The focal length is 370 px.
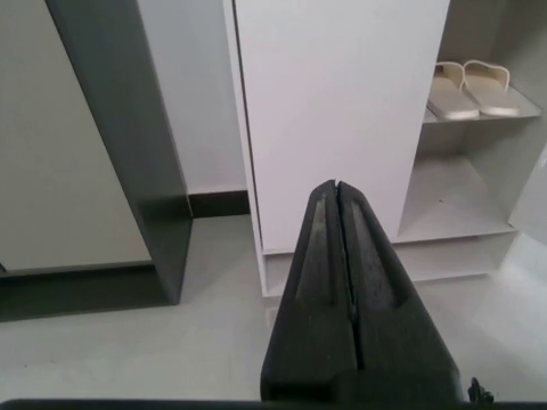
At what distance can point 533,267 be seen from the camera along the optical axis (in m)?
0.76

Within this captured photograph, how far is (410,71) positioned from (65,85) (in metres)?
0.41

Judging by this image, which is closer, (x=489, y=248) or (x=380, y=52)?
(x=380, y=52)

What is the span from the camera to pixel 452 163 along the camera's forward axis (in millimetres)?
805

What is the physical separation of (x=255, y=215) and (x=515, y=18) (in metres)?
0.57

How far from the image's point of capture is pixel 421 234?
0.68 metres

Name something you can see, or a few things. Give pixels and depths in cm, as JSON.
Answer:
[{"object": "cream slippers", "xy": [473, 88], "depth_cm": 61.9}, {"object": "closed door", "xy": [335, 103], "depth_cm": 48.4}]

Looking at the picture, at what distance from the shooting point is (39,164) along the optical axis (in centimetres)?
52.4

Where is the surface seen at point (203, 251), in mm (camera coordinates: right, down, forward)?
(-155, 103, 851)

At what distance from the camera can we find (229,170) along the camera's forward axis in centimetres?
88.2

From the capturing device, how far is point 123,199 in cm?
56.7

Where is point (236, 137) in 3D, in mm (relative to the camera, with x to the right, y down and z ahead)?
(-79, -146, 820)

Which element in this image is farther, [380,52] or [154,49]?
[154,49]

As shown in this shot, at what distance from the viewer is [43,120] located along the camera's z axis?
48.2cm

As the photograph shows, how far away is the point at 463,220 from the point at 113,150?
0.62m

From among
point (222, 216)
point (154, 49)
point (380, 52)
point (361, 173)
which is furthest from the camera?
point (222, 216)

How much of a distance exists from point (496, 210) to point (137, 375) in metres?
0.74

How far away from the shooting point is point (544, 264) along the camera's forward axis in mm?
767
